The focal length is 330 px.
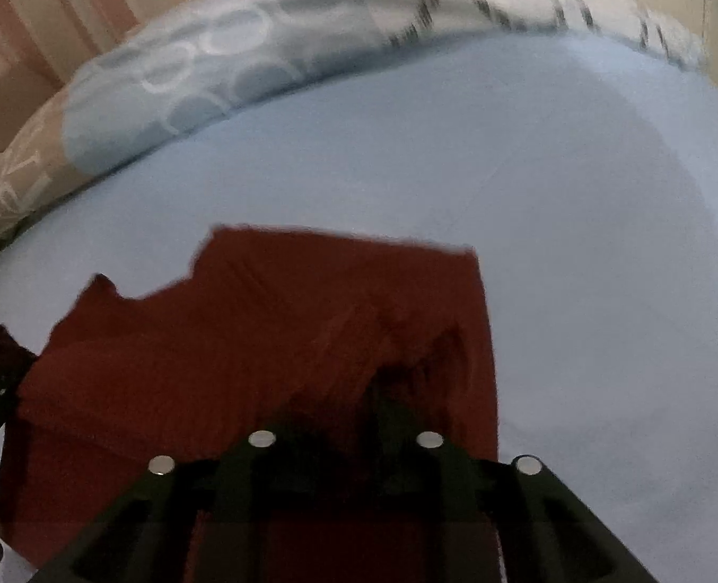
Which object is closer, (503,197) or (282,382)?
(282,382)

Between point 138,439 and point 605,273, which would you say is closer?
point 138,439

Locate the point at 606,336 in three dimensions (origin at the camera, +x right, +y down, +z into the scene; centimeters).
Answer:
(13.3, 2.3, 13.6)

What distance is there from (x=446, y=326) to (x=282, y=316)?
0.084 meters

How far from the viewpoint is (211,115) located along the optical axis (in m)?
0.350

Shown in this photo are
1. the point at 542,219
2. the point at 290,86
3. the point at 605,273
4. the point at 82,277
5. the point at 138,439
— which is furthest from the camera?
the point at 290,86

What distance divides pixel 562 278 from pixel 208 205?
0.275m

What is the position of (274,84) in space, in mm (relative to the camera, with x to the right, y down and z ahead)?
(-99, -255, 331)

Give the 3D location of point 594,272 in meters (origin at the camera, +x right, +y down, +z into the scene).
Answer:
(0.138, -0.012, 0.155)

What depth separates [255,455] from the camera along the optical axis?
7.2 cm

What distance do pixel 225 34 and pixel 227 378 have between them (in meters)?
0.401

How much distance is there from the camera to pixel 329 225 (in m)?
0.212

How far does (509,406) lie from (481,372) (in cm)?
2.3

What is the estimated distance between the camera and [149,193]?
0.308 metres

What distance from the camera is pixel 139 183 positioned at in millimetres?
333

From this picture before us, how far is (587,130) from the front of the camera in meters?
0.209

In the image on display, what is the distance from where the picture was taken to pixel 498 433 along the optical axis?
0.415ft

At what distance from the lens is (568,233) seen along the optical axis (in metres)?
0.170

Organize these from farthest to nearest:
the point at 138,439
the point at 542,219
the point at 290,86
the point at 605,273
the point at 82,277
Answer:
1. the point at 290,86
2. the point at 82,277
3. the point at 542,219
4. the point at 605,273
5. the point at 138,439

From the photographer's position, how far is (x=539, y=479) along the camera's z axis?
0.062 meters

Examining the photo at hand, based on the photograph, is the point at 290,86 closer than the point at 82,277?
No

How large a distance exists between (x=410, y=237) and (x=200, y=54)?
36.3cm

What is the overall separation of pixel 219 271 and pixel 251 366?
7.8 centimetres
